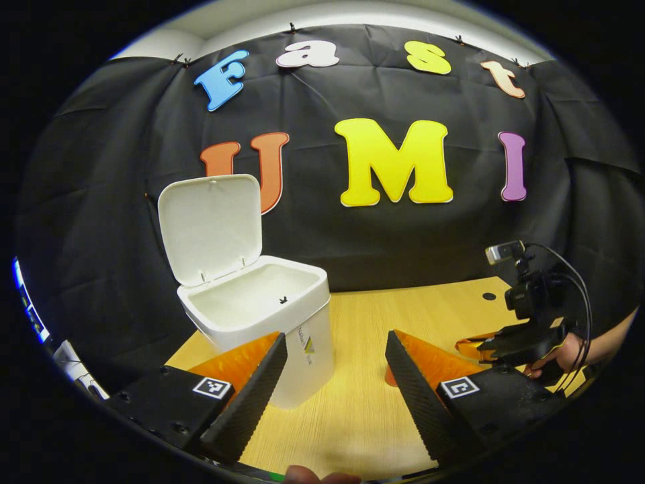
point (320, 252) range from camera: 659 mm
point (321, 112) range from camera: 543 mm
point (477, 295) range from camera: 576 mm
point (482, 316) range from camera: 471 mm
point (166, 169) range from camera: 600 mm
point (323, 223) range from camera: 632 mm
